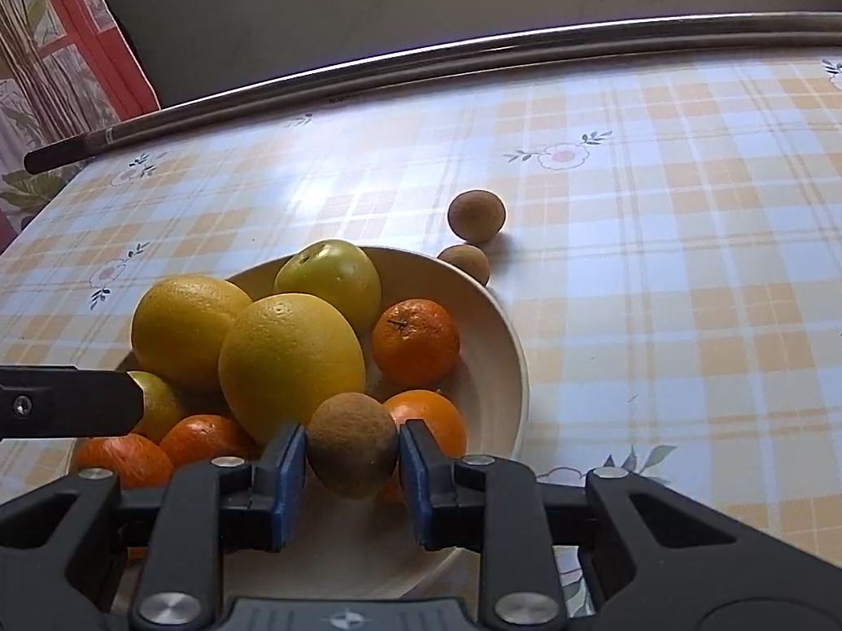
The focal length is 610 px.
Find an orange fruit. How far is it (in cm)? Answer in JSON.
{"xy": [416, 340], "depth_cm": 23.0}
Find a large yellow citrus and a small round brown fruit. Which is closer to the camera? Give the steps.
Large yellow citrus: at (290, 351), depth ~ 20.8 cm
Small round brown fruit: at (475, 215), depth ~ 29.7 cm
Comparison: 20.8 < 29.7
Closer to the camera: large yellow citrus
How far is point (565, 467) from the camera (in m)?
0.198
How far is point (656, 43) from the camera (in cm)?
40.5
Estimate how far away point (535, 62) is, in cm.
45.3
